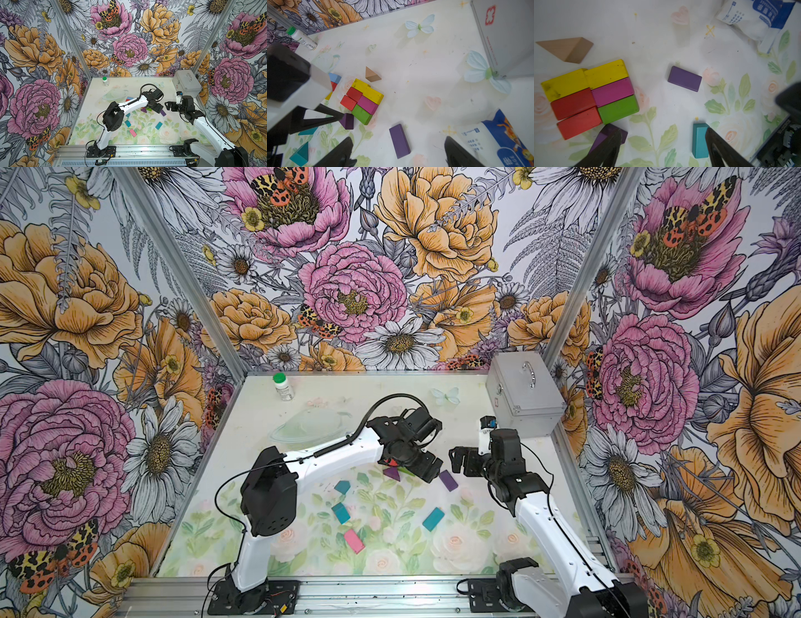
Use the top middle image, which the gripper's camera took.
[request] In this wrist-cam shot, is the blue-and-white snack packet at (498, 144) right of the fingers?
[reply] Yes
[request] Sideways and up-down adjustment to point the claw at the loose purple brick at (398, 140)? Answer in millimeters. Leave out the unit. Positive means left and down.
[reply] [-1, 107]
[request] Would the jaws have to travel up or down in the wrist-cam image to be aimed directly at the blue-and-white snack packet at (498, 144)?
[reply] down
